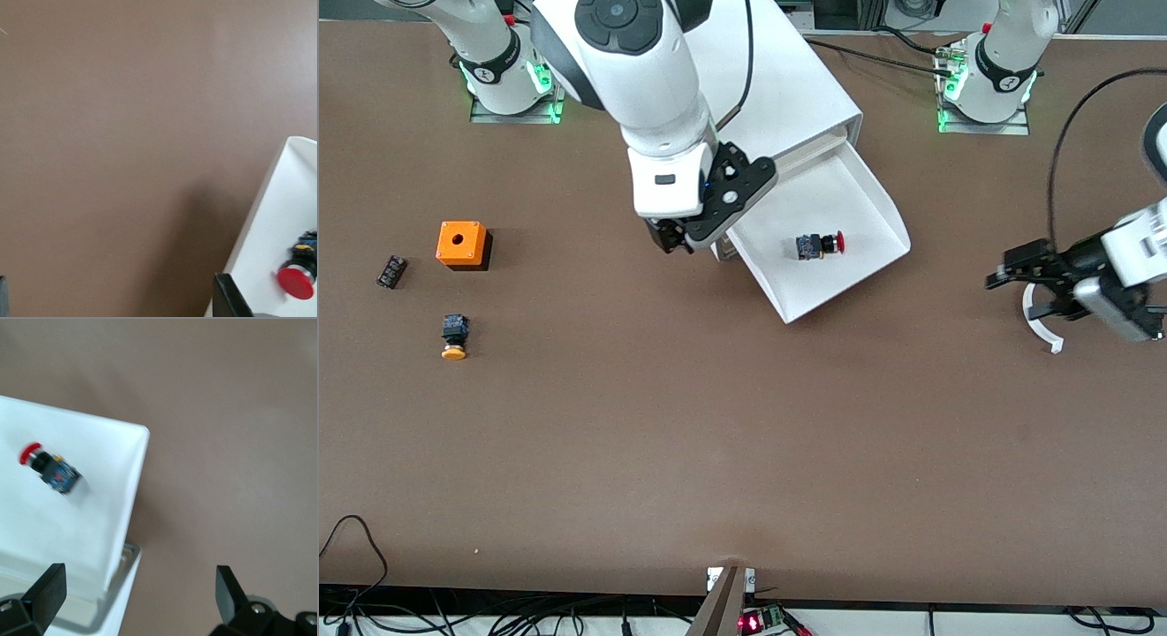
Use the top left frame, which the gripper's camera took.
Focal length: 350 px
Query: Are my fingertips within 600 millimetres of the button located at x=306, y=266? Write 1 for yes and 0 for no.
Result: 1
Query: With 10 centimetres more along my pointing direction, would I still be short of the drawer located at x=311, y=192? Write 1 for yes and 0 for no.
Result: 1
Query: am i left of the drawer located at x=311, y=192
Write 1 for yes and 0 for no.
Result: 1
